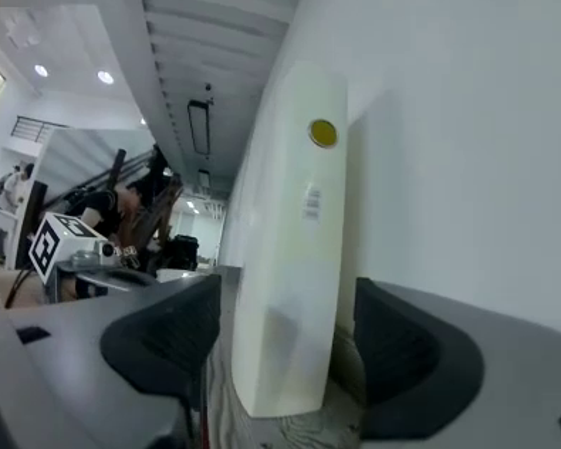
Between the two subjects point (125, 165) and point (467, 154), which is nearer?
point (467, 154)

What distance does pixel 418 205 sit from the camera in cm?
16.7

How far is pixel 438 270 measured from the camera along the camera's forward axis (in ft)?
0.478

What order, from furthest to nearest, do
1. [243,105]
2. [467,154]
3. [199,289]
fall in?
[243,105] > [467,154] > [199,289]

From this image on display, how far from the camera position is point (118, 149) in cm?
427.4

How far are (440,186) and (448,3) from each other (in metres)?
0.187

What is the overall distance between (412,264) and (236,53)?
2.105 metres

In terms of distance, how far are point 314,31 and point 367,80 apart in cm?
48.5

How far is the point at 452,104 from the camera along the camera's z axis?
127 mm

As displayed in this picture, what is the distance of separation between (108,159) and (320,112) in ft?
18.586

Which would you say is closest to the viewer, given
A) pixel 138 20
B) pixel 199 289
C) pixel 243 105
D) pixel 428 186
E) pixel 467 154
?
pixel 199 289

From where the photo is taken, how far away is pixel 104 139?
12.224 feet

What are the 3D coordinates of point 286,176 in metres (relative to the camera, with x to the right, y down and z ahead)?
(0.005, -0.039, 0.175)

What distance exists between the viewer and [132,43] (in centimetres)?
122.9

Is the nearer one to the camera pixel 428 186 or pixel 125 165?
pixel 428 186

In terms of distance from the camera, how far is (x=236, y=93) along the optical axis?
2074 millimetres

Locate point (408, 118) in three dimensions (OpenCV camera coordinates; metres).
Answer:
(0.130, -0.102, 0.176)

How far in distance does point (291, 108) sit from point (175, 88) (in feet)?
8.799

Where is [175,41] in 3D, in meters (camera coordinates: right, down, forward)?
(-0.987, -1.570, 1.367)

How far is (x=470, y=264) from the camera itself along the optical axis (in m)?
0.120

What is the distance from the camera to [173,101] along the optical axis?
2.301 metres

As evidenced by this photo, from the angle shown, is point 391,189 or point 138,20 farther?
point 138,20

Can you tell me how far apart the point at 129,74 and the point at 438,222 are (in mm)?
2564
